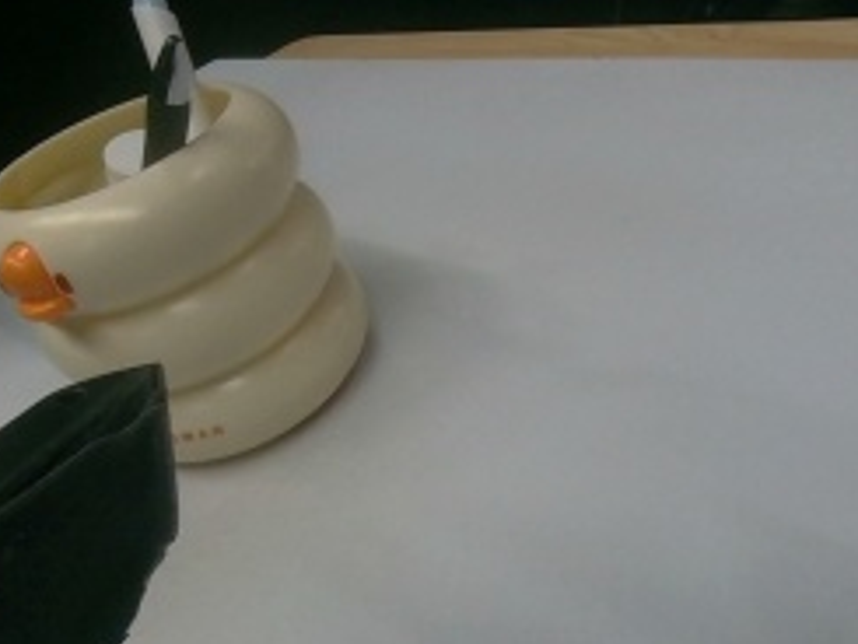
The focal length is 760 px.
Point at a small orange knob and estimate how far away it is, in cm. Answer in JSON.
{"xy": [40, 288], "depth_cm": 19.8}
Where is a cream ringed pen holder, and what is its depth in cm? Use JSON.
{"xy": [169, 267], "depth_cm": 20.6}
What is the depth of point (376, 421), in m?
0.25
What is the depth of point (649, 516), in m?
0.20
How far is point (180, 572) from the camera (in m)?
0.23
